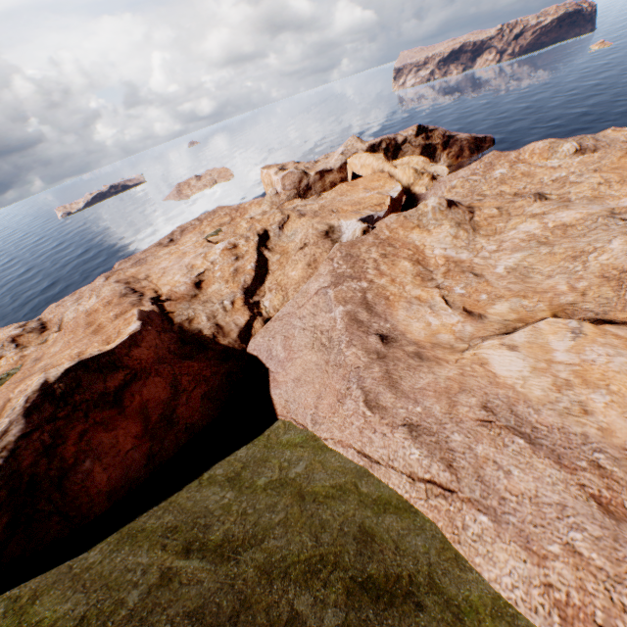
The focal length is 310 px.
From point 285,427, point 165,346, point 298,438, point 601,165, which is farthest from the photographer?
point 601,165

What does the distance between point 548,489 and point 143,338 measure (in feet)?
74.7

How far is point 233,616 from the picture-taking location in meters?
9.34

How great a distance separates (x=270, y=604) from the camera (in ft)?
31.9

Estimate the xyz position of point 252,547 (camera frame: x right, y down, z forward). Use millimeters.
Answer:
(-2284, 8717, 11695)

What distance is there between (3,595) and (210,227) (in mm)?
56930

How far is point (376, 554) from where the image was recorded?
455 inches

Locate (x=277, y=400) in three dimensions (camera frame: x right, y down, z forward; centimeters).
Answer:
(-253, 614, 2219)

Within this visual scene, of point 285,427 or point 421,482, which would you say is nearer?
point 421,482

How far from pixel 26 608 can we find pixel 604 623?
56.3 feet

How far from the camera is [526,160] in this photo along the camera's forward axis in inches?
1786

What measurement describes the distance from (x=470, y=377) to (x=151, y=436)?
59.5 feet

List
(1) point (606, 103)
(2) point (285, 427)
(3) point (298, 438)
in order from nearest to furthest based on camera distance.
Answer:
(3) point (298, 438)
(2) point (285, 427)
(1) point (606, 103)

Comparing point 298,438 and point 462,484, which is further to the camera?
point 298,438

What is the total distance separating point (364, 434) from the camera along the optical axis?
1597 centimetres

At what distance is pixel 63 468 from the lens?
46.1 ft

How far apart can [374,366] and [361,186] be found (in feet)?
133

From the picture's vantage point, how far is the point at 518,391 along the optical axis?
15023mm

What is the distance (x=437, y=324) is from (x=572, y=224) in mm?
14803

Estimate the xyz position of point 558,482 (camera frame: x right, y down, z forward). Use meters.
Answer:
(9.07, 6.25, 11.59)

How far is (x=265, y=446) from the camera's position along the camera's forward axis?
18250 mm

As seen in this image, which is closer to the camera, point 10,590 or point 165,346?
point 10,590

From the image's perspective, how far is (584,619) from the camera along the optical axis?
359 inches
